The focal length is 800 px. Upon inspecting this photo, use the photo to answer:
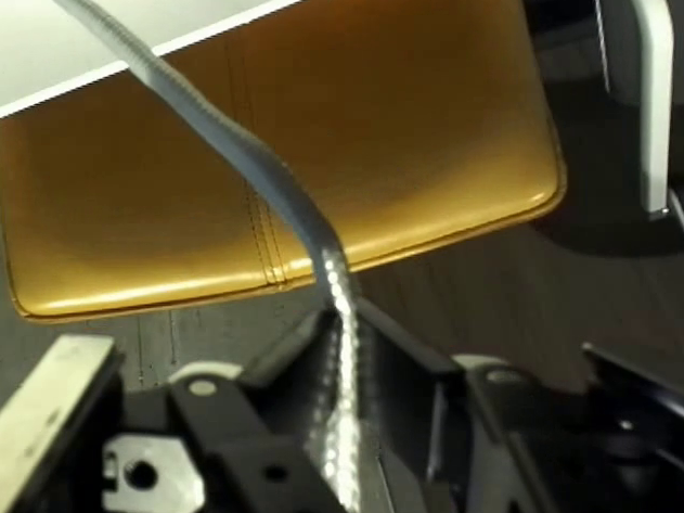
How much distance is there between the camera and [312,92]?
53.6 centimetres

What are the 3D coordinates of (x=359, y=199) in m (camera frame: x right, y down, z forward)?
(0.009, -0.035, 0.501)

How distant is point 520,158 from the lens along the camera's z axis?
49.2cm

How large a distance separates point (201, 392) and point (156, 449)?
0.039 feet

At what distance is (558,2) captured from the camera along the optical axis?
156.2 centimetres

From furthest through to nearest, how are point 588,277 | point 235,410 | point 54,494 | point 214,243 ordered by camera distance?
1. point 588,277
2. point 214,243
3. point 235,410
4. point 54,494

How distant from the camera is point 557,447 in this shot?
105 mm

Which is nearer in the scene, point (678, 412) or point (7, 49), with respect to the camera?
point (678, 412)

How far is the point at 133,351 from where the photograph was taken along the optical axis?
1.924ft

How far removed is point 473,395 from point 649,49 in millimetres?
802

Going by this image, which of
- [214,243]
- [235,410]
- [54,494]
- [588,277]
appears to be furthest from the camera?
[588,277]

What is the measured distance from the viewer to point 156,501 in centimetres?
11.3

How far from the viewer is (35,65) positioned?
1.595 ft

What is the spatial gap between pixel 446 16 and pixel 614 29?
1.698 feet

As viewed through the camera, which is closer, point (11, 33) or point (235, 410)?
point (235, 410)

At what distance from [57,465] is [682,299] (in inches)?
52.07

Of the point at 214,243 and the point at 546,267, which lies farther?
the point at 546,267

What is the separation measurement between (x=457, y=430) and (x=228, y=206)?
39.3 cm

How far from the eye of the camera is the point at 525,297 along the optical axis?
52.72 inches

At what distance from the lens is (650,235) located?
137.5cm

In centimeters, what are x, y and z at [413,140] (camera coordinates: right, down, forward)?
(4.3, -7.2, 51.0)

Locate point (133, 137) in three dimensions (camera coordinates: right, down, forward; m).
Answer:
(-0.143, -0.082, 0.532)

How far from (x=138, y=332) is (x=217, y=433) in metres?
0.507
